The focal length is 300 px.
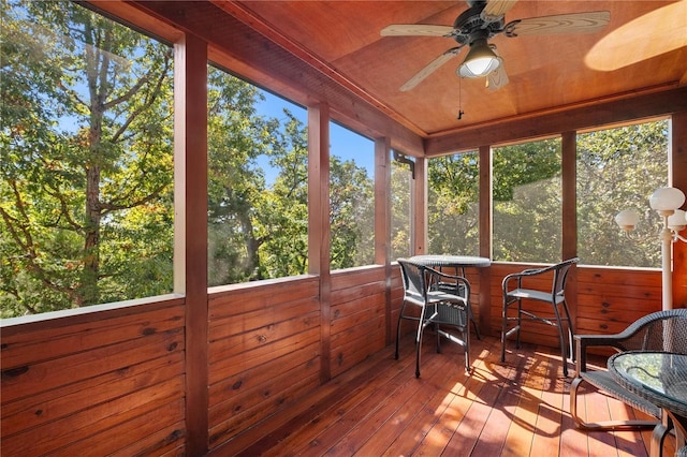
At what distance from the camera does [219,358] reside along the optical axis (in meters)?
1.69

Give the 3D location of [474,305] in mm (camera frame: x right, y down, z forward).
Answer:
(1577, 920, 3629)

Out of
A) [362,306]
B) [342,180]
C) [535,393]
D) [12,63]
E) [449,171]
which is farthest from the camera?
[449,171]

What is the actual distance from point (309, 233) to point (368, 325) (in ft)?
3.76

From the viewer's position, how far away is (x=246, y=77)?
2045 millimetres

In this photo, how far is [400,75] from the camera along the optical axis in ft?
8.13

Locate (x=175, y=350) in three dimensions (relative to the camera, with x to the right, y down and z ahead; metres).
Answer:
(-0.84, 0.61, 1.50)

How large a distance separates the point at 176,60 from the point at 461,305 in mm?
2631

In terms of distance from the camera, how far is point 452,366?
2.72m

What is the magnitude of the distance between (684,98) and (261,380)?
412cm

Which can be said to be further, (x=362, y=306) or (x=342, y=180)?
(x=342, y=180)

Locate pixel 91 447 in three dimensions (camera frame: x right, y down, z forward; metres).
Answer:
(-1.05, 0.92, 1.26)

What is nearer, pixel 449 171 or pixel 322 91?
pixel 322 91

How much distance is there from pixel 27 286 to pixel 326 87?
7.68 feet

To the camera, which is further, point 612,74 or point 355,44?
point 612,74

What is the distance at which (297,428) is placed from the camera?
1839 millimetres

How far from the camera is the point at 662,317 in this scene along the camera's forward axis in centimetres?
167

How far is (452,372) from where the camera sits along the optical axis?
8.48ft

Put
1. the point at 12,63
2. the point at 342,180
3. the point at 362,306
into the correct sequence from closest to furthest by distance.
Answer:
the point at 12,63, the point at 362,306, the point at 342,180

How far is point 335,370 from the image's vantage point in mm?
2512

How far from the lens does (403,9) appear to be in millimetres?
1695

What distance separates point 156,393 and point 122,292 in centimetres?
96

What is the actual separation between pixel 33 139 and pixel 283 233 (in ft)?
5.72
